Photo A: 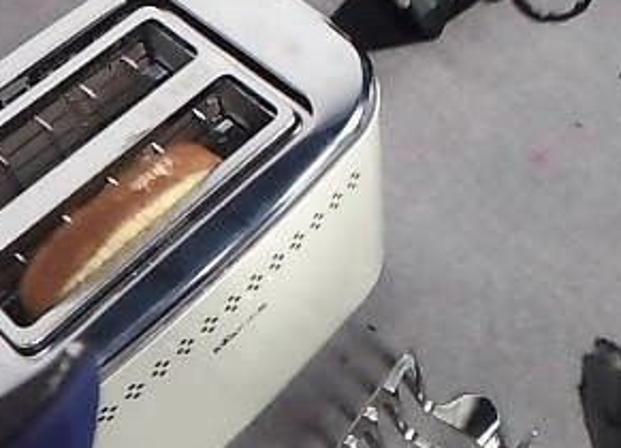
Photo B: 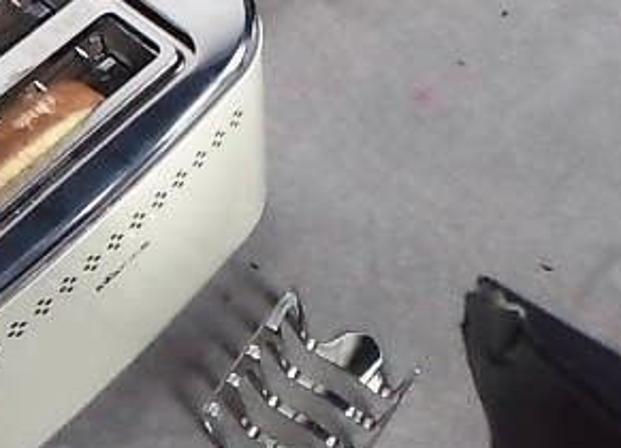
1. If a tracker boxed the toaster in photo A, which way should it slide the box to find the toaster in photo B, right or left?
Left.
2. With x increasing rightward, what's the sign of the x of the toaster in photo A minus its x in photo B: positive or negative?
Positive.
